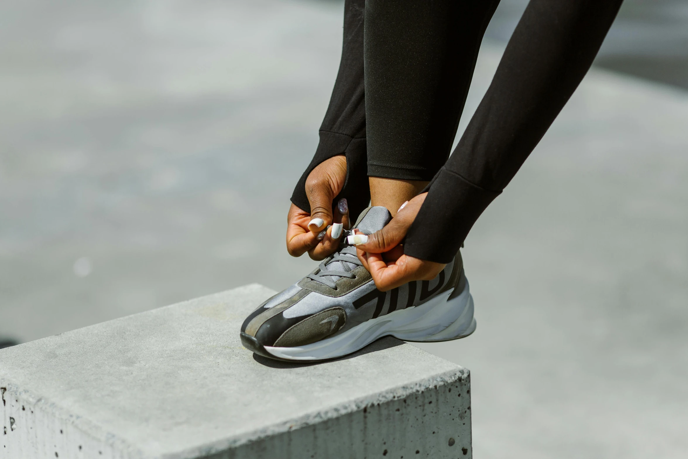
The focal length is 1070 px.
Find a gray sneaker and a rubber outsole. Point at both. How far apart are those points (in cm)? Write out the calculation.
Gray sneaker: at (358, 308), depth ≈ 119.6 cm
Rubber outsole: at (394, 325), depth ≈ 124.2 cm
Offset in the image plane ≈ 4.8 cm
Depth offset = 124.2 − 119.6 = 4.6 cm
Straight-line distance = √(offset in the image plane² + depth offset²) = √(4.8² + 4.6²) = 6.6 cm
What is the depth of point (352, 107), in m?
1.307
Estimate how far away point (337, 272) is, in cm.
121.3
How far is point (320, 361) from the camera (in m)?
1.194
